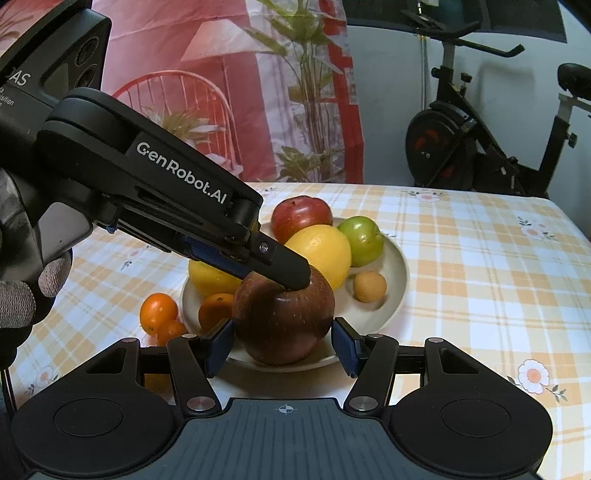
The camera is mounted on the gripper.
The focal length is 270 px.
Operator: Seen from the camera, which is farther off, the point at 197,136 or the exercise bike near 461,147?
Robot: the exercise bike near 461,147
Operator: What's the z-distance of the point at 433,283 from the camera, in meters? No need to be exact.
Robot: 0.22 m
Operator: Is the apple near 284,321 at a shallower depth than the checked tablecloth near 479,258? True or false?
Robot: true
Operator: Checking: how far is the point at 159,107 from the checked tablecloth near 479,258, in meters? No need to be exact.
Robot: 0.76 m
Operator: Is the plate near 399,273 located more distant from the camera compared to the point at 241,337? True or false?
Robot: true
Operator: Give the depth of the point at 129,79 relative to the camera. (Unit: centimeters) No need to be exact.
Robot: 52 cm
